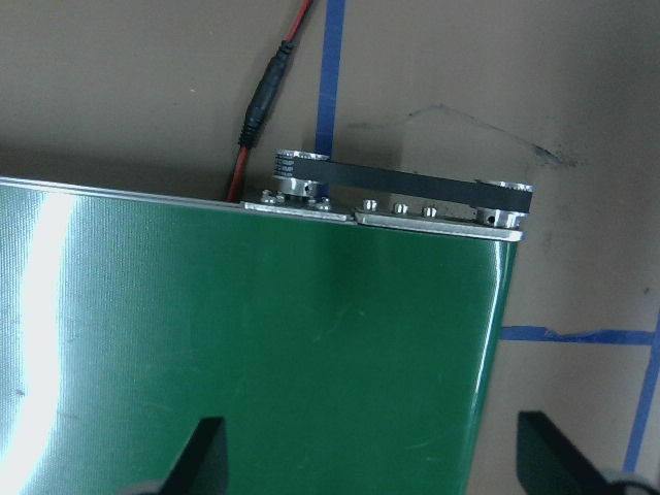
Work out how far the spot at pixel (34,79) is from the camera's viewpoint.
A: 0.073 m B: 0.458 m C: 0.135 m D: 0.248 m
-> D
Tell me the distance from the viewpoint to the spot at pixel (334,420).
A: 0.342 m B: 0.506 m C: 0.156 m D: 0.231 m
-> D
What's the distance from my viewpoint to the spot at pixel (421,94)?
A: 1.479 m B: 0.273 m C: 0.479 m D: 0.842 m
-> B
